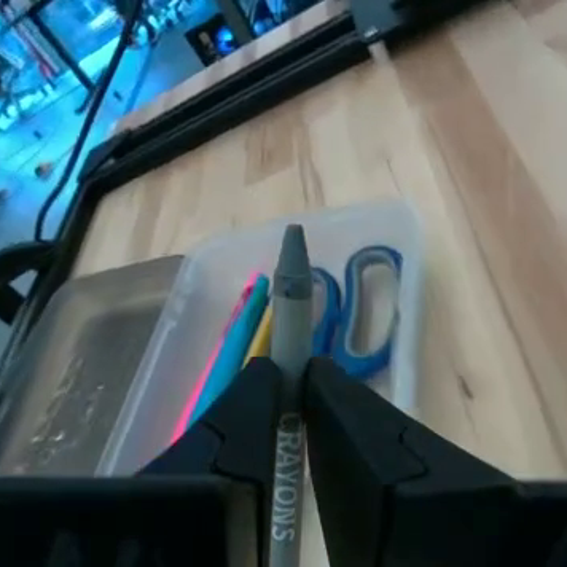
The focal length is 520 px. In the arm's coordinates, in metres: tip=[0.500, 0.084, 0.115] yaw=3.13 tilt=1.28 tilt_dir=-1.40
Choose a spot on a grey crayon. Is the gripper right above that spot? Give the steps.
Grey crayon: pixel (292, 287)
Going straight down, the gripper lands at: (294, 382)
Offset right in the picture ≈ 0.010 m
Offset up in the picture ≈ 0.004 m
Picture right, in the arm's axes = (cos(yaw), sin(yaw)) = (cos(3.13), sin(3.13)) = (-1.000, 0.012)
Picture up, in the arm's axes = (-sin(yaw), cos(yaw)) = (-0.012, -1.000)
Move = offset right × picture right + offset up × picture up = 0.010 × (-1.000, 0.012) + 0.004 × (-0.012, -1.000) = (-0.010, -0.004) m
Target = tip + move = (0.500, 0.084) + (-0.010, -0.004) = (0.490, 0.080) m
Length of the move = √((-0.010)² + (-0.004)²) = 0.011 m
Lined up (within 0.02 m)? 0.011 < 0.02, so yes
